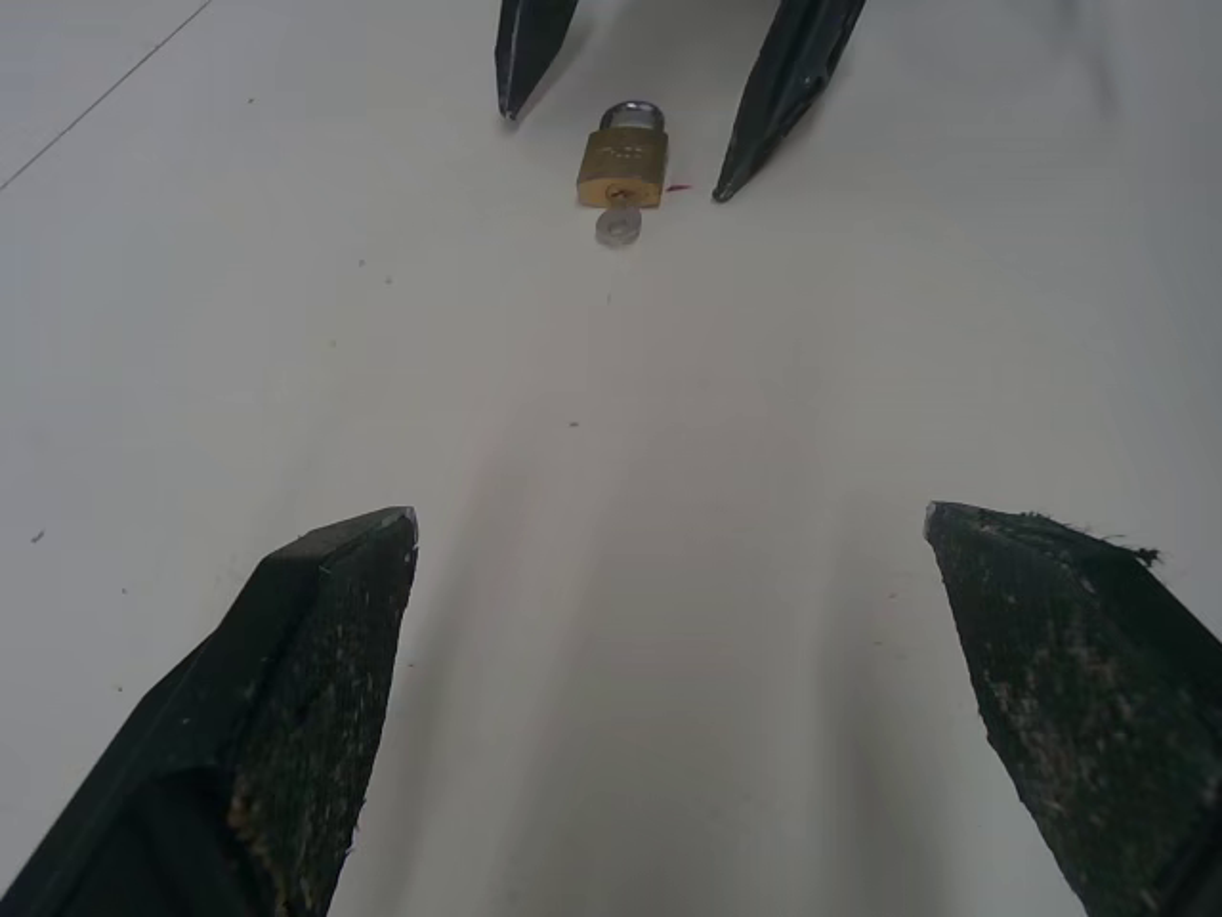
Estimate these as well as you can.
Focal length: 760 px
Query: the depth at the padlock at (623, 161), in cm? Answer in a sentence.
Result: In camera coordinates, the padlock at (623, 161) has a depth of 20.3 cm.
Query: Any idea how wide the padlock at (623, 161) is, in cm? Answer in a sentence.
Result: The width of the padlock at (623, 161) is 2.3 cm.
